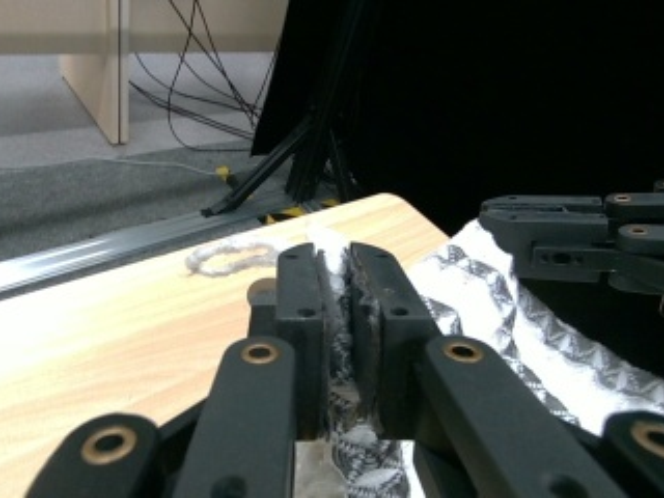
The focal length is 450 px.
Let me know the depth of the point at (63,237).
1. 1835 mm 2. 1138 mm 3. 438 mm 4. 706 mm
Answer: 2
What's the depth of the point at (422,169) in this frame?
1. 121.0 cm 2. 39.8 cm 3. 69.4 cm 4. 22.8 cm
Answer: 1
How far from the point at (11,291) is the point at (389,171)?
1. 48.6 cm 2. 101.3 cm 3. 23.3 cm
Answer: 2
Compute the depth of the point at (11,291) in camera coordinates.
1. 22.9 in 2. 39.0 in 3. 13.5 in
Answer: 2
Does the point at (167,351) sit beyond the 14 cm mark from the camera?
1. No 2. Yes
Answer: 2
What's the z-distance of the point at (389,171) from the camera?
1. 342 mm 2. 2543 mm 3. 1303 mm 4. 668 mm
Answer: 3
